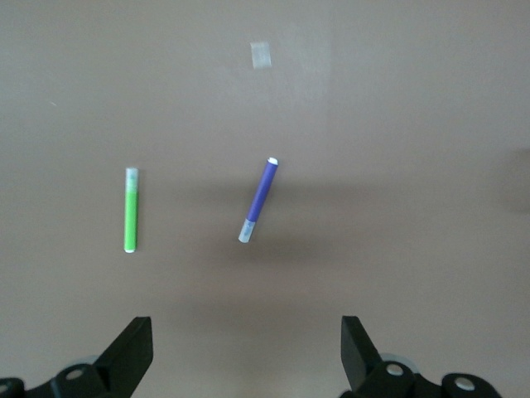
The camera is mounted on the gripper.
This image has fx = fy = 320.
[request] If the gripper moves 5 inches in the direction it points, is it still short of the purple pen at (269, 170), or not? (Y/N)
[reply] Y
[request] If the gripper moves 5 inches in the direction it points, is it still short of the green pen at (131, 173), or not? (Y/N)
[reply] Y
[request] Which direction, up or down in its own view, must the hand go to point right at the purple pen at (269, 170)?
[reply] up
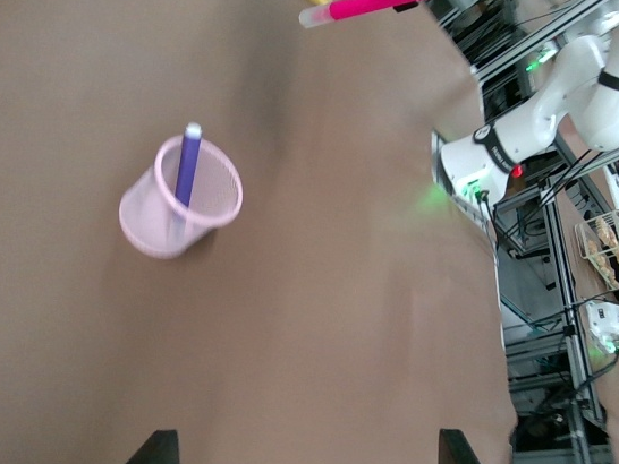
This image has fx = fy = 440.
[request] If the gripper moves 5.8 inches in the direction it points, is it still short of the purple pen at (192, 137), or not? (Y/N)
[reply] Y
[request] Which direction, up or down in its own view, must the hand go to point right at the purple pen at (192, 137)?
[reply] up
